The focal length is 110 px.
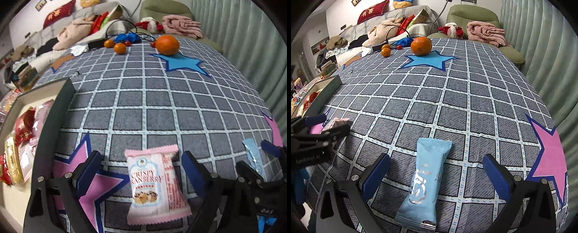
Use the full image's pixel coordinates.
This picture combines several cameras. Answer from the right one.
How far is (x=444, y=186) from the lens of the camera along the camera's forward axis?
0.312 ft

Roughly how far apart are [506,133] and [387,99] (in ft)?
0.619

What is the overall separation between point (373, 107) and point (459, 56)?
0.278 meters

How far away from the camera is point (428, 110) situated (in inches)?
5.99

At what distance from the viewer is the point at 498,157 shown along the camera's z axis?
4.37 inches

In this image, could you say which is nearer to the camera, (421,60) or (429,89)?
(429,89)

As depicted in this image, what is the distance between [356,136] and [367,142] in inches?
1.01

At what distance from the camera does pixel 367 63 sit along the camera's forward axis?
29.2 cm

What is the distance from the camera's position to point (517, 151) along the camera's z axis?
0.370 ft

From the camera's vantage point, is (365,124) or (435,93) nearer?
(365,124)

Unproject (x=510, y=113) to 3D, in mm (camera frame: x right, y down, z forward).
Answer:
(124, -15, 152)

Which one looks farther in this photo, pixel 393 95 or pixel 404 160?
pixel 393 95

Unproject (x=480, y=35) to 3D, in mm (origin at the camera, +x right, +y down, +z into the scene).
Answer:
(467, -919, 825)

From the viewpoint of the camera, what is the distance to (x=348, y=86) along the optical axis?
0.686ft

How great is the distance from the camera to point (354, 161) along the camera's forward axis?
104 millimetres

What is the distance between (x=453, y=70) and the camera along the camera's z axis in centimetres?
22.5

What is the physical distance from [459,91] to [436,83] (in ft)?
0.149
